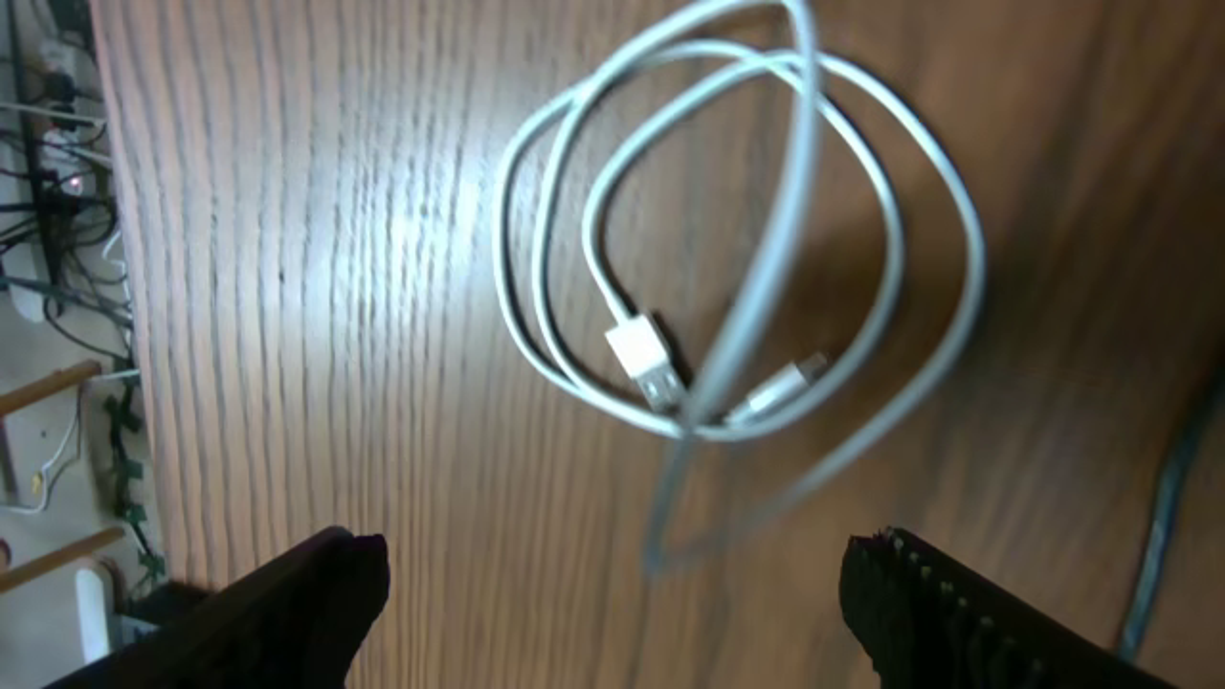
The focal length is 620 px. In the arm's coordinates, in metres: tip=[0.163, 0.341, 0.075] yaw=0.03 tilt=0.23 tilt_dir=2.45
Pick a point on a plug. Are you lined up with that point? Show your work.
Plug: pixel (636, 341)
Where the gripper would land: (665, 375)
Gap right in the image ≈ -0.009 m
Gap up in the image ≈ 0.010 m
Image right, in the arm's axes = (cos(yaw), sin(yaw)) = (cos(0.03), sin(0.03)) = (1.000, 0.030)
Image up, in the arm's axes = (-sin(yaw), cos(yaw)) = (-0.030, 1.000)
Move = gap right · image right + gap up · image up = -0.009 · (1.000, 0.030) + 0.010 · (-0.030, 1.000) = (-0.009, 0.010) m
Goal = tip + move = (0.163, 0.341) + (-0.009, 0.010) = (0.154, 0.351) m
Length of the move = √((-0.009)² + 0.010²) = 0.013 m
Lined up (within 0.02 m)? 0.013 < 0.02, so yes
